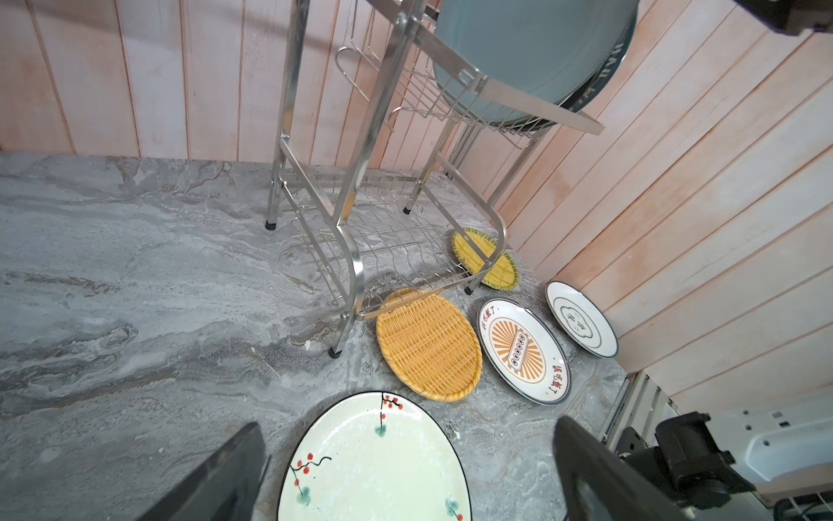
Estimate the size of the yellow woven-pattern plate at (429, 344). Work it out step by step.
True size ≈ 15.2 cm
Edges: (411, 302), (453, 401)
Apparent size = sqrt((453 - 411)^2 + (401 - 302)^2) = 108 px
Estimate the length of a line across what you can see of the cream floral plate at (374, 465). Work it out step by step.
True size ≈ 18.4 cm
Edges: (293, 456), (456, 456)
Apparent size = 456 - 293 = 163 px
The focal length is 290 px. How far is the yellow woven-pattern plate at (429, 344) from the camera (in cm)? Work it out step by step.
Depth = focal length * true size / apparent size = 290 * 15.2 / 108 = 40.8 cm
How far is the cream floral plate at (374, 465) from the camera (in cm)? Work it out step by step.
Depth = focal length * true size / apparent size = 290 * 18.4 / 163 = 32.7 cm
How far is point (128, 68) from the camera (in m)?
0.400
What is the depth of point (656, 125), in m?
0.616
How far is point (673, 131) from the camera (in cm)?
60.0
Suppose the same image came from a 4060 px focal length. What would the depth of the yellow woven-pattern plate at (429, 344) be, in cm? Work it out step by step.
Depth = focal length * true size / apparent size = 4060 * 15.2 / 108 = 571.4 cm
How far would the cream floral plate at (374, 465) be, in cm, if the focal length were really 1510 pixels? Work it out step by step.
Depth = focal length * true size / apparent size = 1510 * 18.4 / 163 = 170.5 cm
